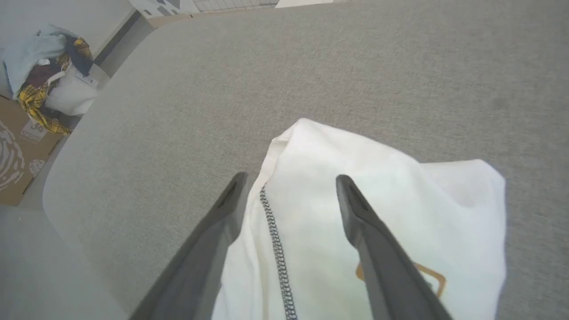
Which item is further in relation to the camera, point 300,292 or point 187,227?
point 187,227

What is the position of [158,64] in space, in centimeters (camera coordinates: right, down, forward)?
(-23.2, -17.7, 39.7)

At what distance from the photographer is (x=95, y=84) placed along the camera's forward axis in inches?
47.29

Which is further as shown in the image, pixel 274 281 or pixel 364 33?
pixel 364 33

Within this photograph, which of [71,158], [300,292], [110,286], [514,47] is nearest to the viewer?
[300,292]

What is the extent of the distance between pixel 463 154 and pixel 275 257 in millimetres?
149

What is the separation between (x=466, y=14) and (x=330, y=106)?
0.574 ft

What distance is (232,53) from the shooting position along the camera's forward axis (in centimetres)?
31.7

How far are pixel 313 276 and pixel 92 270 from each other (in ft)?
0.915

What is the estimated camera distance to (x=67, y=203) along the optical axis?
1.061 ft

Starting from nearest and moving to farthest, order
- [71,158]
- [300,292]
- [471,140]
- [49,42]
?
[300,292], [471,140], [71,158], [49,42]

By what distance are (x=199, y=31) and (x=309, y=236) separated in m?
0.429

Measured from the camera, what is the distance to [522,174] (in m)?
0.135

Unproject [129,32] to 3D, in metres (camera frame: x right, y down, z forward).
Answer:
(-1.264, -1.038, 1.718)

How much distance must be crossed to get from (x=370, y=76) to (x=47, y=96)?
1.572 metres

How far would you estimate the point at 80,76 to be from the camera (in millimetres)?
1126

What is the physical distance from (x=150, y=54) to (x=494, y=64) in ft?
1.779

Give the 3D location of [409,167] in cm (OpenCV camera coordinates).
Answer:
(7.6, 0.5, 13.1)

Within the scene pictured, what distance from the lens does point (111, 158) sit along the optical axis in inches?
12.57

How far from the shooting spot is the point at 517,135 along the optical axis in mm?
146

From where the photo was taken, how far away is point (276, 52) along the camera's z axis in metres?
0.280

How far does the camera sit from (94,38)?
5.221 feet

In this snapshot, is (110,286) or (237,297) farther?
(110,286)
